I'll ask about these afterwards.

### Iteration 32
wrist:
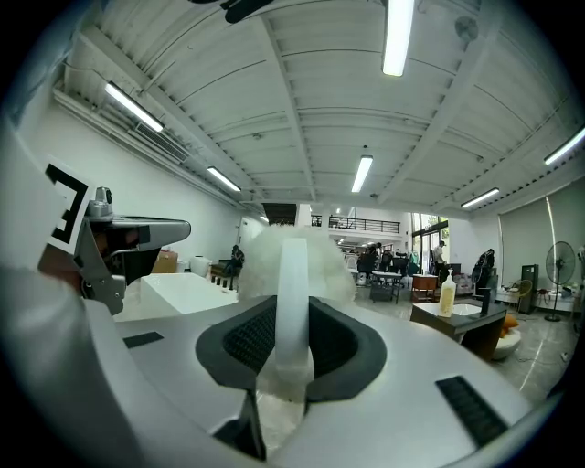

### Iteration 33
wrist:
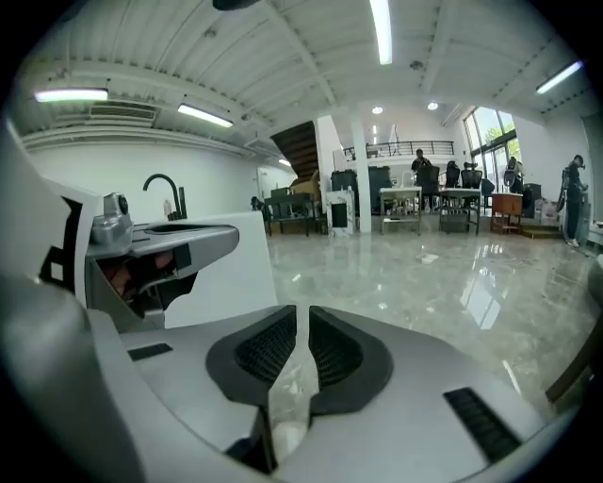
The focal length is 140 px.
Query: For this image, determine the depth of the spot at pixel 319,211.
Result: 354 centimeters
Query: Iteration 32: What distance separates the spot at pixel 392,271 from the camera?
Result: 383 centimeters
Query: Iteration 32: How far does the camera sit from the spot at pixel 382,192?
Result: 327 centimeters
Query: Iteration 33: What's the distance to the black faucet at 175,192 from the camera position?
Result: 67 centimeters
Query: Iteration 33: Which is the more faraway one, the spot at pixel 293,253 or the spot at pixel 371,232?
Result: the spot at pixel 371,232
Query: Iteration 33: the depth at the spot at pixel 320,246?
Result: 208 centimeters
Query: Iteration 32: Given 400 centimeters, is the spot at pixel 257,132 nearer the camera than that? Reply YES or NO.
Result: YES
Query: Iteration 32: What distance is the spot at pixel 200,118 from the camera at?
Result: 165 centimeters
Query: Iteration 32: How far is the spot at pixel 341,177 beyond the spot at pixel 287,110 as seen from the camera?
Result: 168 centimeters
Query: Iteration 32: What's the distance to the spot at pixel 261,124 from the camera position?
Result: 185 centimeters
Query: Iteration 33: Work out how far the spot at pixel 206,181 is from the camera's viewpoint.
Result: 339 centimeters
